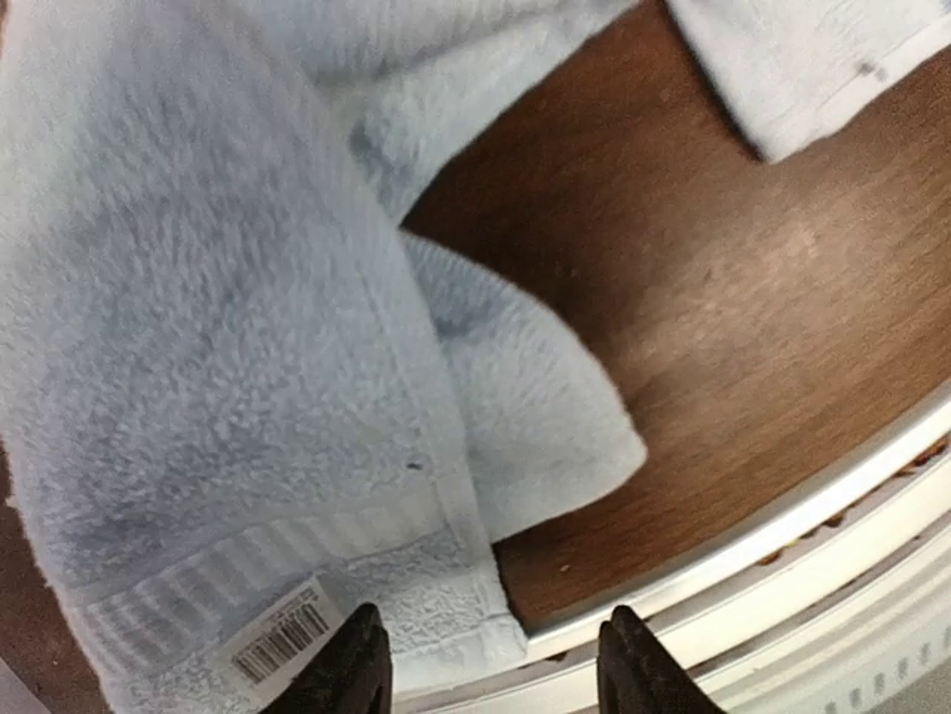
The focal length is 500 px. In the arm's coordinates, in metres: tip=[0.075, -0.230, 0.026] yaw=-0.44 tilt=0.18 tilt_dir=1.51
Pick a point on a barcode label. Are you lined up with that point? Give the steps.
Barcode label: at (275, 644)
Where the gripper would land: (499, 564)
Gap right in the picture: about -0.045 m
Gap up in the picture: about -0.003 m
Picture right, in the arm's axes = (cos(yaw), sin(yaw)) = (cos(-0.44), sin(-0.44)) = (0.905, -0.426)
Picture up, in the arm's axes = (-sin(yaw), cos(yaw)) = (0.426, 0.905)
Move = gap right * picture right + gap up * picture up = -0.045 * (0.905, -0.426) + (-0.003) * (0.426, 0.905) = (-0.042, 0.016) m
Goal = tip + move = (0.075, -0.230) + (-0.042, 0.016) = (0.033, -0.214) m
Distance to move = sqrt((-0.042)^2 + 0.016^2) = 0.045 m
Lined up (within 0.02 m)? 0.045 >= 0.02, so no
